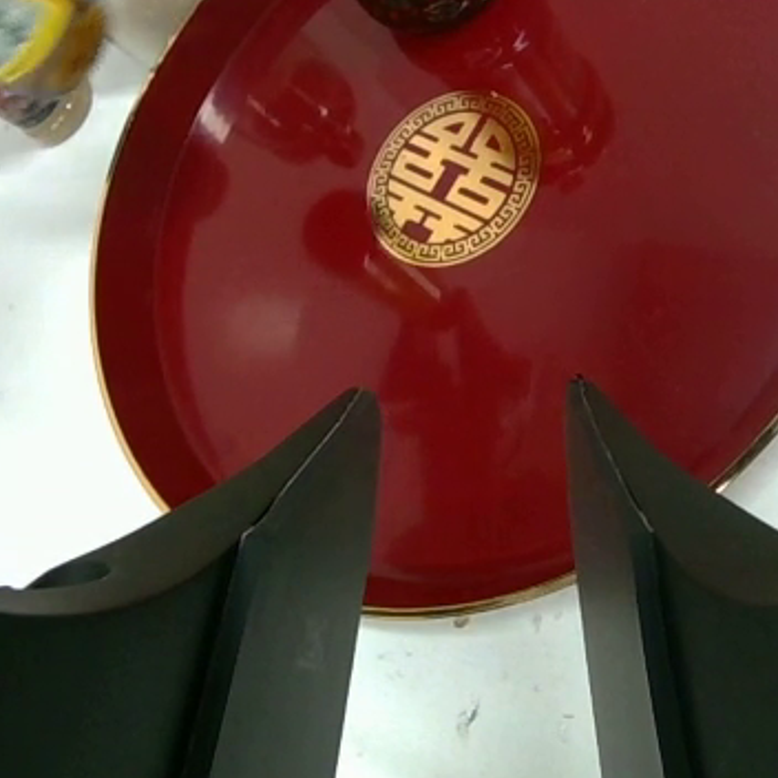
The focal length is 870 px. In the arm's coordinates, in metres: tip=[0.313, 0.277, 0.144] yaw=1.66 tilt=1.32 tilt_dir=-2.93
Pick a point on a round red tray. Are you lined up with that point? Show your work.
Round red tray: at (624, 184)
Spot straight below the gripper: (661, 513)
Error right in the image ≈ -0.001 m
Error up in the image ≈ 0.105 m
Image right, in the arm's axes = (cos(yaw), sin(yaw)) = (cos(1.66), sin(1.66)) = (-0.089, 0.996)
Image up, in the arm's axes = (-sin(yaw), cos(yaw)) = (-0.996, -0.089)
Move = error right * image right + error up * image up = -0.001 * (-0.089, 0.996) + 0.105 * (-0.996, -0.089) = (-0.104, -0.010) m
New position = tip + move = (0.313, 0.277) + (-0.104, -0.010) = (0.209, 0.267) m
Distance to move = sqrt((-0.104)^2 + (-0.010)^2) = 0.104 m
Lined up (within 0.02 m)? 0.104 >= 0.02, so no
